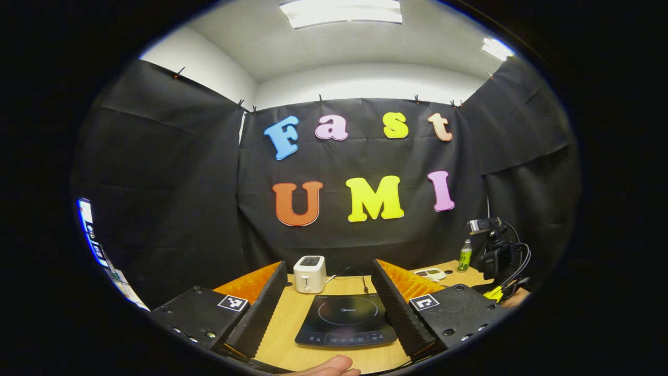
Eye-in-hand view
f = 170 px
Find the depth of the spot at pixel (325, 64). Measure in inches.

around 72.3 inches

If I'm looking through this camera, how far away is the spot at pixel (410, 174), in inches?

around 39.3 inches

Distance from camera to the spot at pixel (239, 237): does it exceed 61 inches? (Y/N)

N

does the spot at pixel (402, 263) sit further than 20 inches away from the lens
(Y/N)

Y

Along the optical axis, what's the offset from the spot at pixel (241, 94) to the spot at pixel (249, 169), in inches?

around -24.9 inches

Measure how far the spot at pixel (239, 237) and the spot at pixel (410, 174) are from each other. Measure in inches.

around 46.9 inches

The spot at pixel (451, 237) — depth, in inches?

around 32.9 inches

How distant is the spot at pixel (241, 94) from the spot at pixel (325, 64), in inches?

around 52.5 inches

